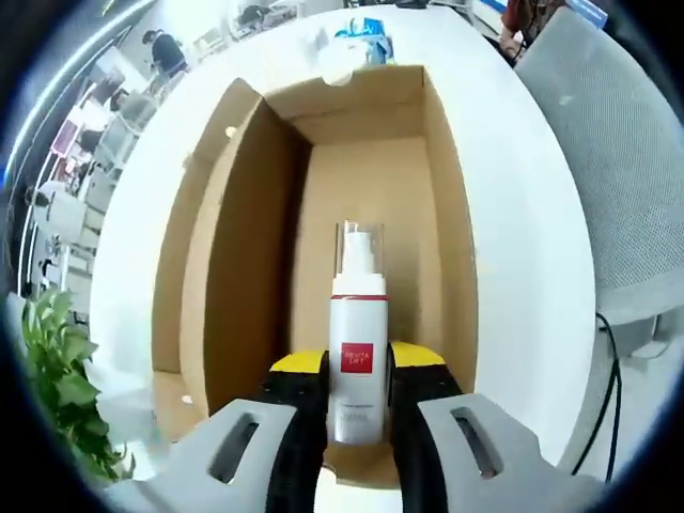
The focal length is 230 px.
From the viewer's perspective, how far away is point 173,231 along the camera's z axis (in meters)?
0.22

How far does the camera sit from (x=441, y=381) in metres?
0.07

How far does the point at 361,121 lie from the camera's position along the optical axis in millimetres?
205

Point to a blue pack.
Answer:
(363,24)

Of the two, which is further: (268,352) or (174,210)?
(174,210)

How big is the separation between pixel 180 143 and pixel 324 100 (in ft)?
1.34

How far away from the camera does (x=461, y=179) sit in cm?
10.7

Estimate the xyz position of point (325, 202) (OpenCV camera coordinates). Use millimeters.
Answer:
(-26, -44, 222)

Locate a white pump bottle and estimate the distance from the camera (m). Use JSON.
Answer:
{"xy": [359, 353], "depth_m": 0.096}

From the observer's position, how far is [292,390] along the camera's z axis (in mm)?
68

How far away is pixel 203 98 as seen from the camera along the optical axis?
0.41 m

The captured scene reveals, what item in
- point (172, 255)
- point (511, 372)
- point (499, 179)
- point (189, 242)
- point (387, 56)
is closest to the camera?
point (511, 372)

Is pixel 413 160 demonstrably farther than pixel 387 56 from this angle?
No

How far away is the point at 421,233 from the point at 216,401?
0.699 feet

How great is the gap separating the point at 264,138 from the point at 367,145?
0.11m

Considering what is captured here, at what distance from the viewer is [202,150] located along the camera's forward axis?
242 mm

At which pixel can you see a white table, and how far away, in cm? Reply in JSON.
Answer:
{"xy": [525, 246], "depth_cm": 17.0}

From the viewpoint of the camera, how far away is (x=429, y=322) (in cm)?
17.0

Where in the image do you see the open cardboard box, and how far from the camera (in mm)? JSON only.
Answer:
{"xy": [369, 191], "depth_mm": 215}

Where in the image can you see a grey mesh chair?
[625, 160]

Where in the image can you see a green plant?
[59,374]

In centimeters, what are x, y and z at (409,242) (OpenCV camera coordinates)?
(5.1, -0.4, 19.3)

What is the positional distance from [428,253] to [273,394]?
0.526ft
